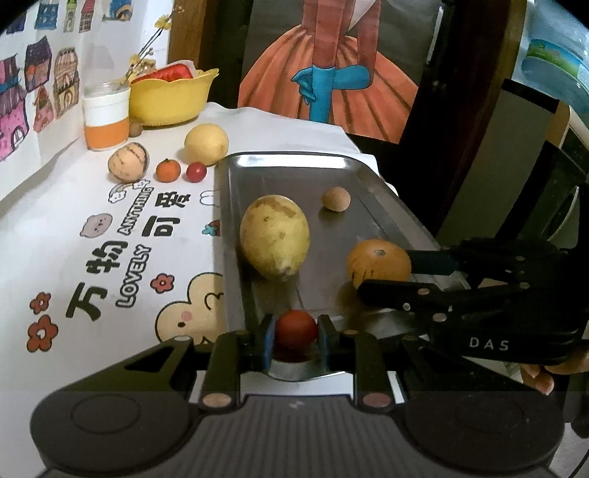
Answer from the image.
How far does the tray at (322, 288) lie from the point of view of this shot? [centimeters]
20.6 cm
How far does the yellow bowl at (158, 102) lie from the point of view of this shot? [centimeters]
36.1 cm
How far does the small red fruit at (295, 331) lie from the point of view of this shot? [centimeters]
13.9 cm
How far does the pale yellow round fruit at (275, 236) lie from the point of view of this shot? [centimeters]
17.3 cm
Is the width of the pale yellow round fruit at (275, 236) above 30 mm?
yep
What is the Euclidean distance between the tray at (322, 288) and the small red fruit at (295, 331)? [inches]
2.8 in
